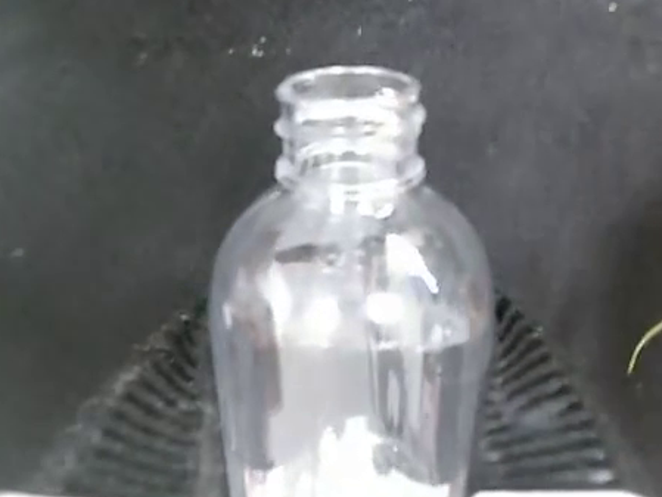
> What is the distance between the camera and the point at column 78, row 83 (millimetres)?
I'd estimate 134 mm.
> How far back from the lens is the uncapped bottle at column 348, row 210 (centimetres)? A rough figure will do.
Close to 10 cm.
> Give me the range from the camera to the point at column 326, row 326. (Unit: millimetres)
Approximately 98 mm.
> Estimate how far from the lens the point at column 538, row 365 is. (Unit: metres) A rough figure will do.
That's 0.10 m.
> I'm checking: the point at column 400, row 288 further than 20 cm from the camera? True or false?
false
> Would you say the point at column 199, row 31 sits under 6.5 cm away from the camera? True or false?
false
